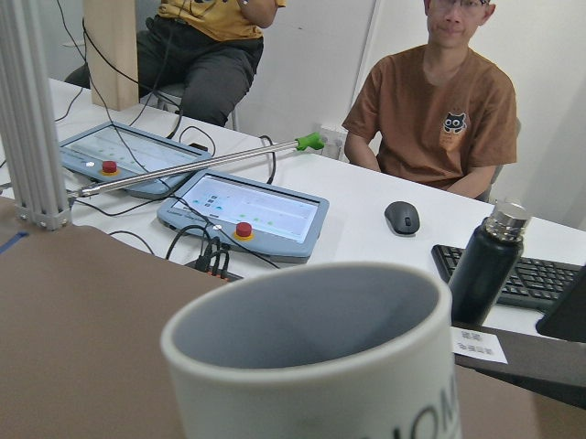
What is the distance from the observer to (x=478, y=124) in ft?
4.234

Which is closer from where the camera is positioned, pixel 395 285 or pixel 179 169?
pixel 395 285

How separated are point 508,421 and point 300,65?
2.147 meters

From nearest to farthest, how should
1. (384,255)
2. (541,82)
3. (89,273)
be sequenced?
1. (89,273)
2. (384,255)
3. (541,82)

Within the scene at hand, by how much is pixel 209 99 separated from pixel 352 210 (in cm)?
64.2

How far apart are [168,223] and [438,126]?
932mm

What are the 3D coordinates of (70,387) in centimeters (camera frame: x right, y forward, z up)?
(-20.9, 39.6, -15.9)

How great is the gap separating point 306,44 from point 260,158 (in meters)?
1.400

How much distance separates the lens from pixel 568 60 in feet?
6.432

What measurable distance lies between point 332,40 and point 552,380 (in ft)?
6.593

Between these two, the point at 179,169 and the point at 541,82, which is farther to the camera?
the point at 541,82

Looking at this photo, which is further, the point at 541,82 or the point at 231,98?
the point at 541,82

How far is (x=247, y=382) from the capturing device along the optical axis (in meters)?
0.091

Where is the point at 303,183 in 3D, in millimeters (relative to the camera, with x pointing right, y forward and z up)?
(23, 1029, 85)

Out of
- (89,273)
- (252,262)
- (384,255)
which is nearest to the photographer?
(89,273)

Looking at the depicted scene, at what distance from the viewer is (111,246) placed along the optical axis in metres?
0.567

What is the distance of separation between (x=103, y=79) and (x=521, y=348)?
118.0cm

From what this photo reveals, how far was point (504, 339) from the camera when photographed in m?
0.590

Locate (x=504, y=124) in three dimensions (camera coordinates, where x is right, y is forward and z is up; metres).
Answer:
(0.628, 1.265, 0.279)

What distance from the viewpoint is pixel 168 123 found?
119.4 cm

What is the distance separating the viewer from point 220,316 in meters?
0.146

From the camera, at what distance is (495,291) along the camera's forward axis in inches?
23.97

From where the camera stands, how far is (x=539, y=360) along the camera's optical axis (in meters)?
0.566
